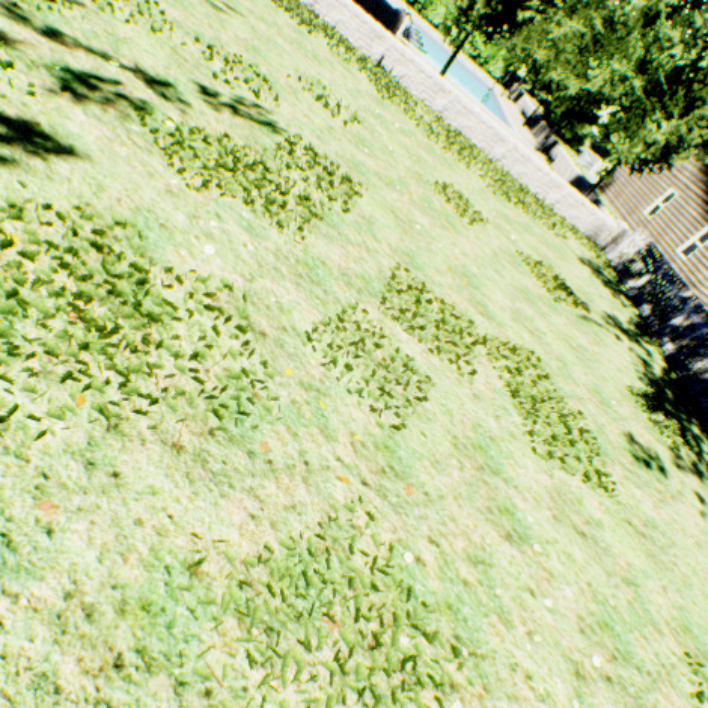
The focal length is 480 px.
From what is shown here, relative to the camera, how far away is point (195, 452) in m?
3.04

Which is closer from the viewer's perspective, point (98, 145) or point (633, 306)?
point (98, 145)

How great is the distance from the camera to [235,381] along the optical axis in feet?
12.1

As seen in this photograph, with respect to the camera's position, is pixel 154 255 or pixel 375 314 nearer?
pixel 154 255

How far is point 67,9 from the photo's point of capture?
6190mm

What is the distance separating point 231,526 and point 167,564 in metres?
0.46

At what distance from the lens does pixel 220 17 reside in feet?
32.3

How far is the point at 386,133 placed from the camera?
37.8 ft

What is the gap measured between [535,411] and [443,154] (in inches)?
366

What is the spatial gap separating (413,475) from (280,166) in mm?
4773

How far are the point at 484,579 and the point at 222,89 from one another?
24.3 ft

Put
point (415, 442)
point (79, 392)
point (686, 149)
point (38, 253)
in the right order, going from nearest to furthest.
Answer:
point (79, 392) → point (38, 253) → point (415, 442) → point (686, 149)

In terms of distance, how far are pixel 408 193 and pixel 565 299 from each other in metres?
4.19

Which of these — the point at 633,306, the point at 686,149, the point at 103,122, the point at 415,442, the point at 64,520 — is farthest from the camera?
the point at 686,149

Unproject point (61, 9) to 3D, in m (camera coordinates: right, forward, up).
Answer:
(-3.61, 6.09, 4.17)

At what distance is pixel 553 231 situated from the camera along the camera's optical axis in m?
15.7

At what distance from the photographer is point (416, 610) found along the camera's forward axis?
3207 millimetres

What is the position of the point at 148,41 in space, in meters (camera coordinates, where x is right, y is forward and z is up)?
(-2.91, 7.03, 4.33)

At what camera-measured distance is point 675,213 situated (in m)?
26.3

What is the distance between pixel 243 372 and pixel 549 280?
9228 mm

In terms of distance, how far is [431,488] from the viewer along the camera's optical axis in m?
4.23

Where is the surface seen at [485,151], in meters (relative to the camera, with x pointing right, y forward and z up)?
(4.30, 17.32, 6.63)
